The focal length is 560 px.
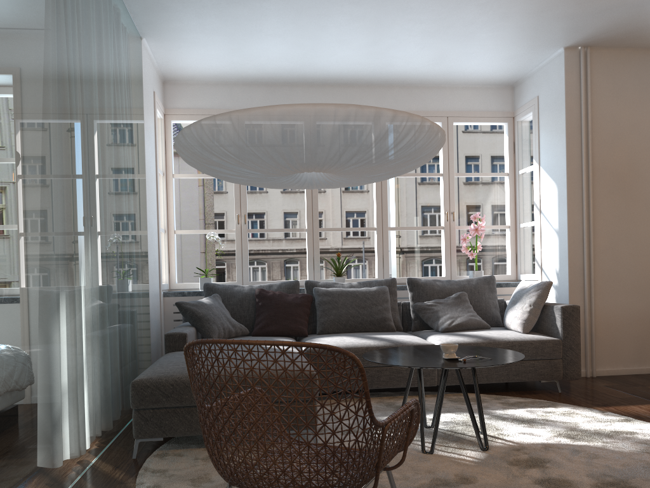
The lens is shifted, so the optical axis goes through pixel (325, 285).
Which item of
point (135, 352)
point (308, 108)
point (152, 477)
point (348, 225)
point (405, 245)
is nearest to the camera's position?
point (308, 108)

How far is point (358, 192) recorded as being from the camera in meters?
59.0

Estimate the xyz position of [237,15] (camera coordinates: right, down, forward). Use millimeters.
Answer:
(-624, -1934, 4015)

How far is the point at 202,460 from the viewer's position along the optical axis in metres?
2.79

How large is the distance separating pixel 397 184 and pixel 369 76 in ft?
169

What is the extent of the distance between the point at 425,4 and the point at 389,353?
250 cm

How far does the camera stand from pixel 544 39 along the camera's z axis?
4.55 m

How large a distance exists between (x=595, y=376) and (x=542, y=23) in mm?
2879

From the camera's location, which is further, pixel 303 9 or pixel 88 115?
pixel 303 9

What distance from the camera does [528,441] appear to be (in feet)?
9.71

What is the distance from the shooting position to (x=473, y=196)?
53.5 m

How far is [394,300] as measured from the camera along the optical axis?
4.91 meters

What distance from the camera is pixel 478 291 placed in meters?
4.96

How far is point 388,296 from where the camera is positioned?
479cm

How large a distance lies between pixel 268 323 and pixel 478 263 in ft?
167

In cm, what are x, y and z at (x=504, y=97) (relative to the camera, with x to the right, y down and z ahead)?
(182, -191, 568)

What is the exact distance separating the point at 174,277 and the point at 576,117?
3838 millimetres

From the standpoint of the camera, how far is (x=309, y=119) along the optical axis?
241 cm

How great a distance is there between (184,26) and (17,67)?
2.39 m

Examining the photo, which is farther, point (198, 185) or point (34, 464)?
point (198, 185)

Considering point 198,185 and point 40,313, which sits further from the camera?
point 198,185

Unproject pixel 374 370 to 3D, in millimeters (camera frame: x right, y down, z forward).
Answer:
(350, 601, 3999)

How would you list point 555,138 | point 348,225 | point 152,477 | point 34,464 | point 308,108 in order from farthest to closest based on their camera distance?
point 348,225 → point 555,138 → point 152,477 → point 308,108 → point 34,464
